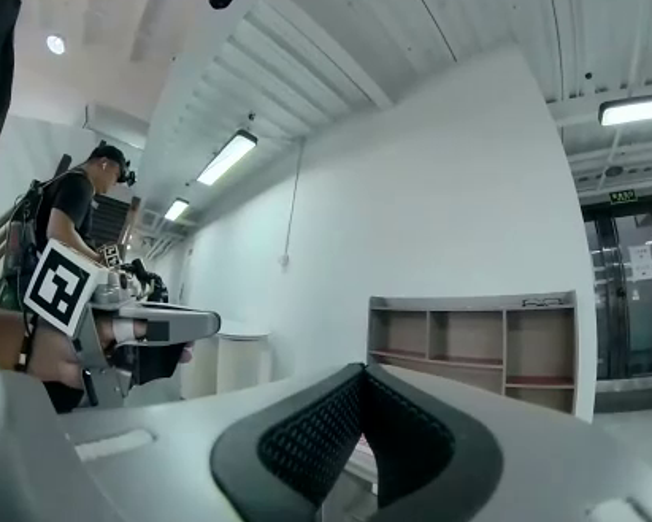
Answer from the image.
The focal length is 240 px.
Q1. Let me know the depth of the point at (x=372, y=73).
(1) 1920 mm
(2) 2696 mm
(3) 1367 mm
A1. 3

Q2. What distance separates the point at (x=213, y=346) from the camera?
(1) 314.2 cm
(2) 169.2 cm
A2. 2

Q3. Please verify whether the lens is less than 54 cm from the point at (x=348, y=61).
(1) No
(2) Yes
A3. 1

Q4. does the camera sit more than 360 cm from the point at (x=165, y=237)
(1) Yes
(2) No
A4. 1

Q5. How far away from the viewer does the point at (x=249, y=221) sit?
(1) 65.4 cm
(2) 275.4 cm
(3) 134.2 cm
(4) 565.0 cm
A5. 2

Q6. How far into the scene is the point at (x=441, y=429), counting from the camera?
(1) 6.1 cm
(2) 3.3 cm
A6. 1

